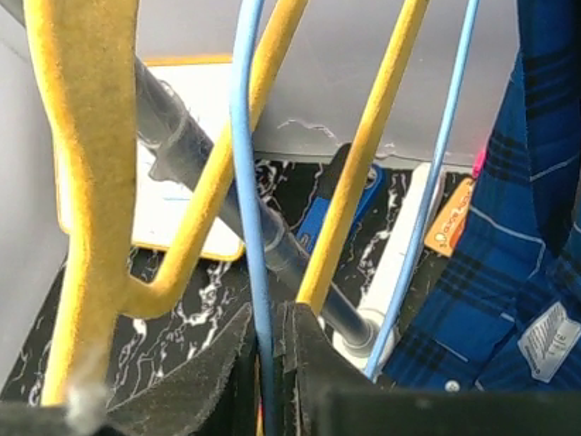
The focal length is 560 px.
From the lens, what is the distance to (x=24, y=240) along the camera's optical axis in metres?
0.739

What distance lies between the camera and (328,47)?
1.671 feet

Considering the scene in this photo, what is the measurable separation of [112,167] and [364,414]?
8.1 centimetres

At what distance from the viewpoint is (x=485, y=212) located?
1.541 ft

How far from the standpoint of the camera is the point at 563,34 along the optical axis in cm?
25.9

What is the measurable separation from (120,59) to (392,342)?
427 millimetres

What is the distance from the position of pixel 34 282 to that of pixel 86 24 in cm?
73.3

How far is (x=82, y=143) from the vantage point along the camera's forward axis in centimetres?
9.9

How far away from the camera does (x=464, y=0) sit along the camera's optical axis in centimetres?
40.6

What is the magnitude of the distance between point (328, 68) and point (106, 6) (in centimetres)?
45.4

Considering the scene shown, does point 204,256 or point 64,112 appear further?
point 204,256

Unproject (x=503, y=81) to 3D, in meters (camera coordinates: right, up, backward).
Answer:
(0.176, 0.113, -0.460)

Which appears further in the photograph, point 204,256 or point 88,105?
point 204,256

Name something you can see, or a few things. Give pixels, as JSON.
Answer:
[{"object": "rack among yellow hangers", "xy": [95, 119]}, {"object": "light-blue hanger", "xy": [242, 119]}]

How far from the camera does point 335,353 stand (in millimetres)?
101

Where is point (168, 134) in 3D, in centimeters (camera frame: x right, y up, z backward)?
(-4.6, 3.1, -21.2)

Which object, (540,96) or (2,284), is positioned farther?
(2,284)

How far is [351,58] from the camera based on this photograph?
1.675 ft
